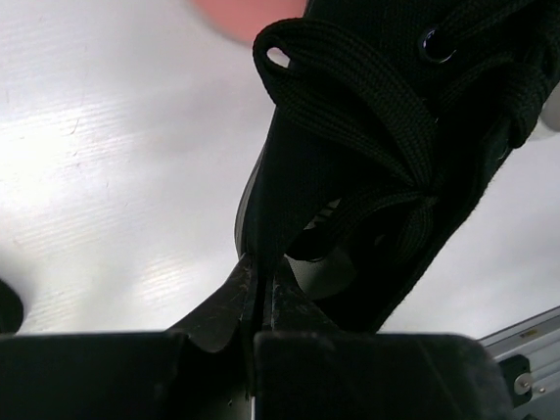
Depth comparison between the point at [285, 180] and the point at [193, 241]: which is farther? the point at [193, 241]
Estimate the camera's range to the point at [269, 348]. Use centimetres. 3.3 centimeters
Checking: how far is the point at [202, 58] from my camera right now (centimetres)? 31.5 centimeters
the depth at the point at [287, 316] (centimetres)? 8.4 centimeters
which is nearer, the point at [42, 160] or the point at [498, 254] the point at [42, 160]
